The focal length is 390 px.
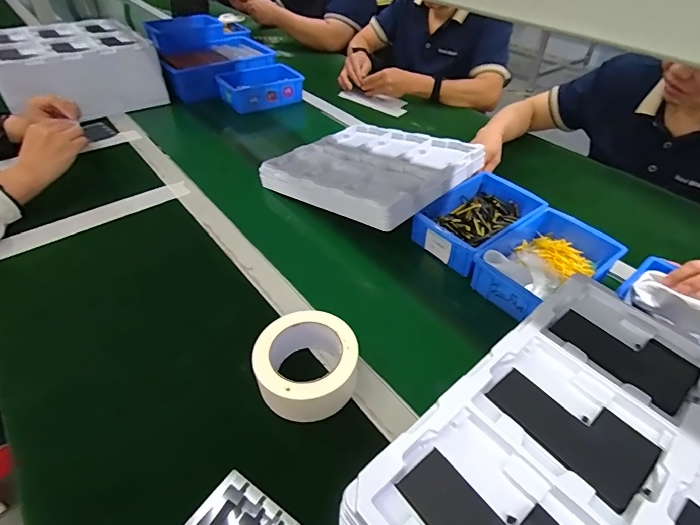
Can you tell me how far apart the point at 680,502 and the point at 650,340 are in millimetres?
139

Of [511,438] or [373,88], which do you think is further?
[373,88]

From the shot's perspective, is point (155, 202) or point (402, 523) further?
point (155, 202)

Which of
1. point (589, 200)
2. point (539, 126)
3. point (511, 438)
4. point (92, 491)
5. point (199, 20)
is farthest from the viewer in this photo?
point (199, 20)

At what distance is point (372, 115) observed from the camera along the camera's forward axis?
3.676 ft

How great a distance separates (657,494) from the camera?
0.798 feet

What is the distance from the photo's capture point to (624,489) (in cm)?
25.0

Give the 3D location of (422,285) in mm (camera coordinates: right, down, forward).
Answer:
(118, 38, 633)

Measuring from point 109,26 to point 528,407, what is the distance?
1.36 m

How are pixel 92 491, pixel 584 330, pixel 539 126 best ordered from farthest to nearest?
pixel 539 126 → pixel 92 491 → pixel 584 330

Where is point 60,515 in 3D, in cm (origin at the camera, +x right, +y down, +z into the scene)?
(-30.8, 26.9, 43.2)

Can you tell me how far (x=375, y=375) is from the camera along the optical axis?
46.4 centimetres

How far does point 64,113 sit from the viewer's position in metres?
0.83

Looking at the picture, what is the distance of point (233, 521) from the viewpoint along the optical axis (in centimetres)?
35.2

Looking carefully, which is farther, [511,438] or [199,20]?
[199,20]

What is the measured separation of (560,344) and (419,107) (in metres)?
0.87

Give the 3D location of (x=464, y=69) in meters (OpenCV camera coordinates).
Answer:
(0.322, -0.538, 1.093)

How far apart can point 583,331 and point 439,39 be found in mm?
1091

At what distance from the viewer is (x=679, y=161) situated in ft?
2.40

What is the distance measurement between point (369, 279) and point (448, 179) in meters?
0.21

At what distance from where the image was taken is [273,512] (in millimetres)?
359

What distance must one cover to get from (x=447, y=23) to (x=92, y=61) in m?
0.93

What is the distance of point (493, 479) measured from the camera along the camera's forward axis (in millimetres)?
253
